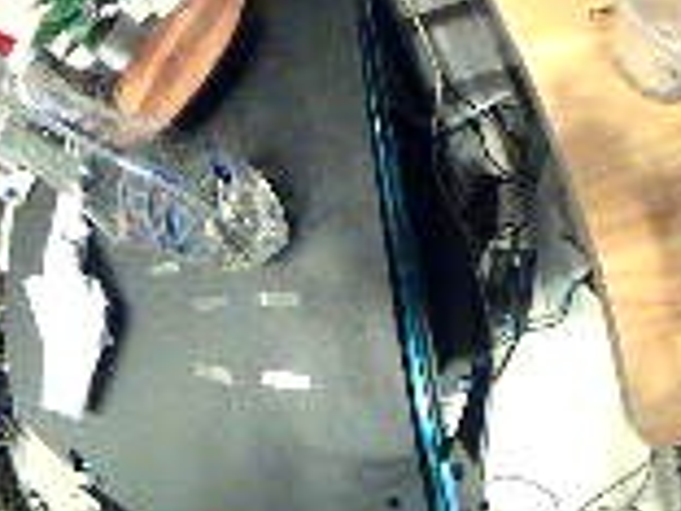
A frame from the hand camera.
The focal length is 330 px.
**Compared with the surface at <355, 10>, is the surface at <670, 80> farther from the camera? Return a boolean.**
False

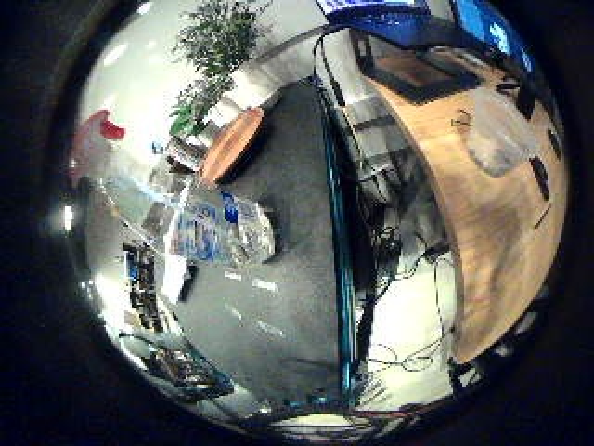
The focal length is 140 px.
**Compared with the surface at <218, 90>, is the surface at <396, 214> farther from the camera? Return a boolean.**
True

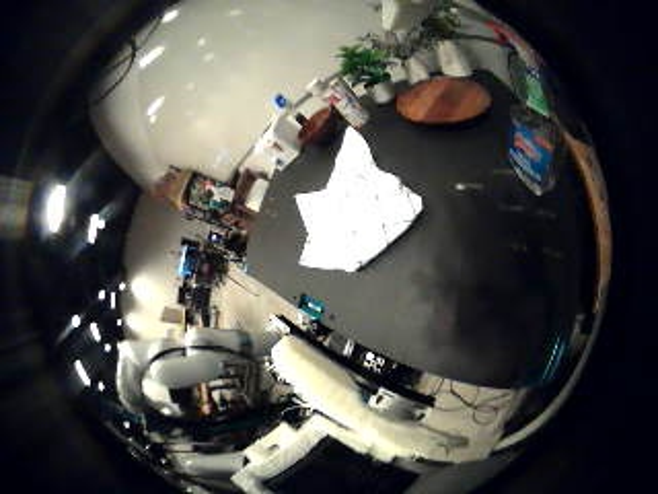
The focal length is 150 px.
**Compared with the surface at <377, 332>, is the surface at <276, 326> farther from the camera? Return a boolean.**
True

